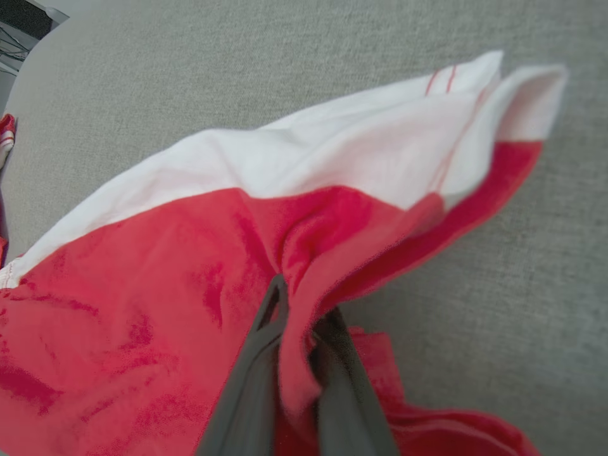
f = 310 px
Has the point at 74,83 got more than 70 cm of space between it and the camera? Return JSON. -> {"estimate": false}
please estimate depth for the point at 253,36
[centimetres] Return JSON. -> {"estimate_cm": 18.5}
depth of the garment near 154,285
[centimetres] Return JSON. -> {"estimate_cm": 14.2}
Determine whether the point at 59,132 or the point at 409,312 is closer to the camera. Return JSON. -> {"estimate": "point at 409,312"}
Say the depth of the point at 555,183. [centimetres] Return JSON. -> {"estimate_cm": 10.6}
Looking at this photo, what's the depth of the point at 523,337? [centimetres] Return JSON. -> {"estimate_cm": 10.0}
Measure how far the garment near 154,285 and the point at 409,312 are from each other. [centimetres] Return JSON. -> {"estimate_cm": 11.2}
